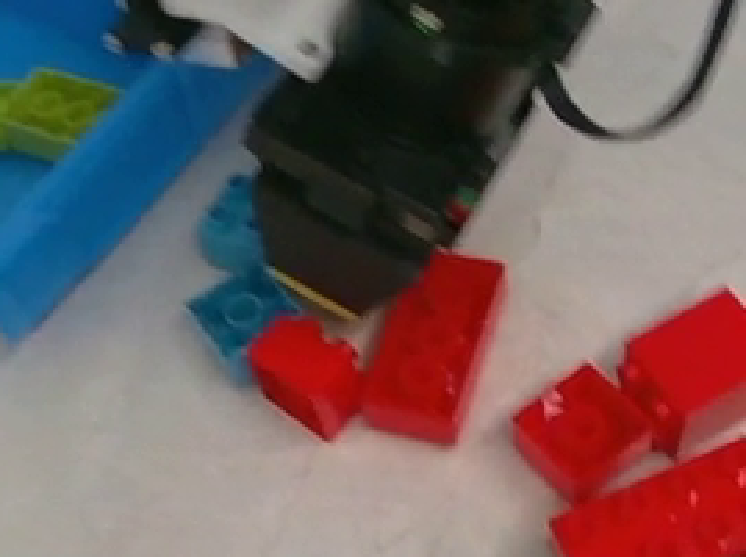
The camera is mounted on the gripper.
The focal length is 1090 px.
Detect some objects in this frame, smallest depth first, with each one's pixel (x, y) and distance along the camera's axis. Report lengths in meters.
- red toy brick: [583, 430], 0.336 m
- red toy brick: [314, 378], 0.352 m
- green toy brick: [51, 109], 0.451 m

